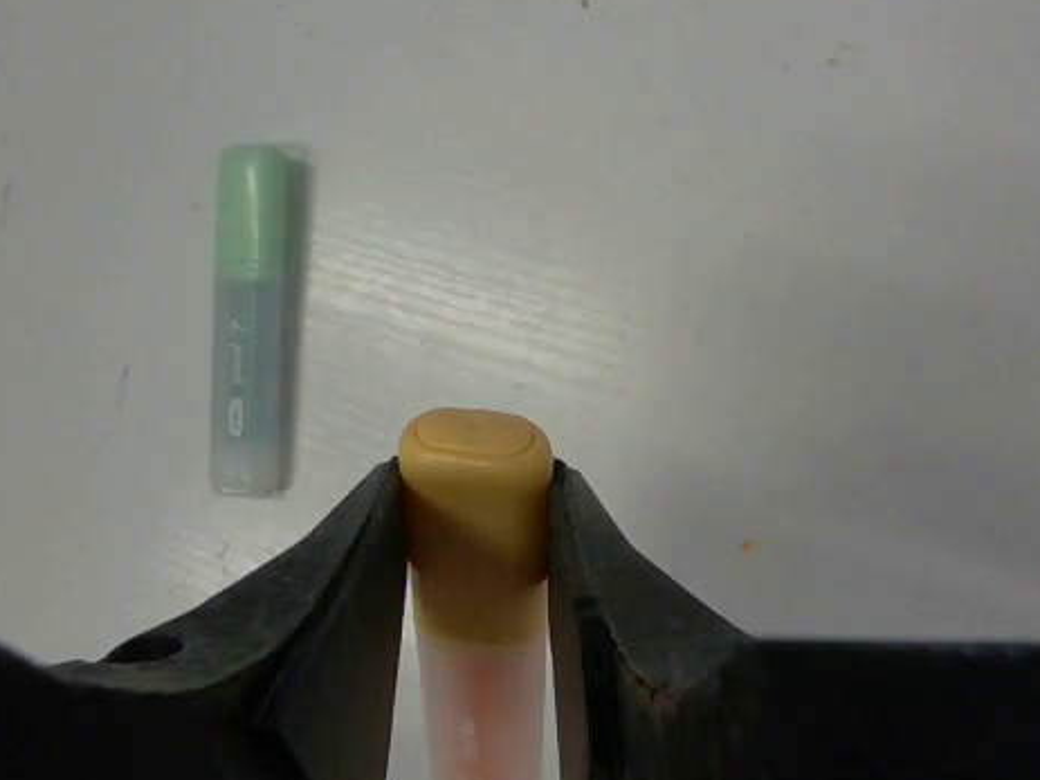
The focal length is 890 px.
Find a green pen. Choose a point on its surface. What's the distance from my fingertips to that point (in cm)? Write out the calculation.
Where the fingertips would meet: pixel (478, 488), depth ≈ 14.9 cm
Green pen: pixel (254, 174), depth ≈ 29.1 cm
Ahead = object depth - fingertip depth = 29.1 - 14.9 = 14.2 cm
Right of the fingertips ≈ -7.9 cm
Down from the fingertips ≈ -8.6 cm
Total distance = sqrt(ahead^2 + right^2 + down^2) = sqrt(14.2^2 + (-7.9)^2 + (-8.6)^2) = 18.4 cm
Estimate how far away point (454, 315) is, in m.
0.294
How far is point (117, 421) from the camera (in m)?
0.318
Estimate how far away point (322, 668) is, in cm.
7.9
